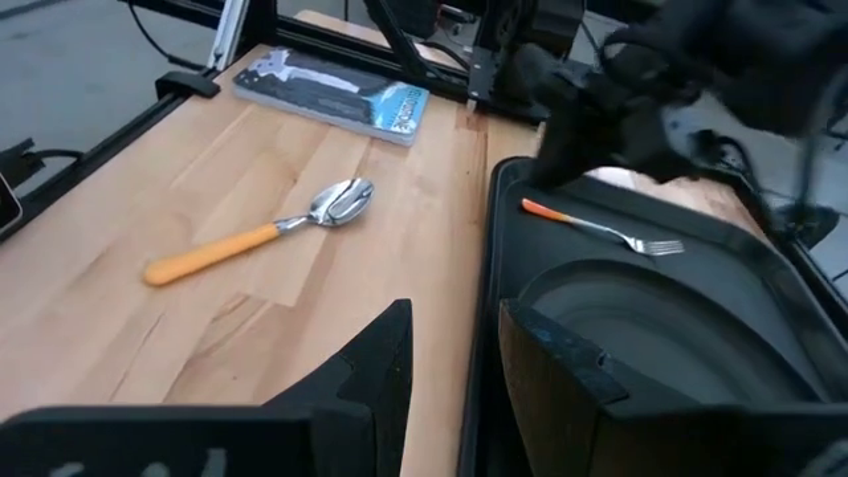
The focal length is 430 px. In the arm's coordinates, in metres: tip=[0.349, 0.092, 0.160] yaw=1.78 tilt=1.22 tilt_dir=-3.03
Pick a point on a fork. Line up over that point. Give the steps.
Fork: at (603, 228)
Going straight down, the gripper lands: below the image
Offset right in the image ≈ 0.238 m
Offset up in the image ≈ 0.294 m
Image right, in the arm's axes = (cos(yaw), sin(yaw)) = (cos(1.78), sin(1.78)) = (-0.208, 0.978)
Image up, in the arm's axes = (-sin(yaw), cos(yaw)) = (-0.978, -0.208)
Move = offset right × image right + offset up × image up = 0.238 × (-0.208, 0.978) + 0.294 × (-0.978, -0.208) = (-0.337, 0.172) m
Target = tip + move = (0.349, 0.092) + (-0.337, 0.172) = (0.012, 0.264) m
Distance to move = √((-0.337)² + 0.172²) = 0.378 m
Lined up already (within 0.02 m)? 0.378 ≥ 0.02, so no
